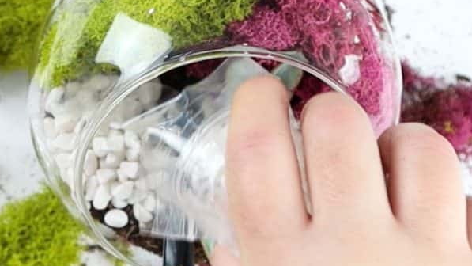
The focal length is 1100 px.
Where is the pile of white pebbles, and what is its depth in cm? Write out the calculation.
Pixel: (105, 150)
Edge pixels: (77, 82), (141, 226)
Apparent size = √((141 - 77)² + (226 - 82)²) = 158 px
Physical size ≈ 6.3 cm
Depth = focal length × physical size / apparent size = 1100 × 6.3 / 158 = 43.9 cm
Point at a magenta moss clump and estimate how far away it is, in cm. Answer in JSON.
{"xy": [318, 24], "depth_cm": 41.5}
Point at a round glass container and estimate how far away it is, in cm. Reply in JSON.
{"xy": [191, 55], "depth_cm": 39.9}
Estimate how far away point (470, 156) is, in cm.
54.5
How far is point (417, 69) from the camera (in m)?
0.546
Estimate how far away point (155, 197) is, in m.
0.438
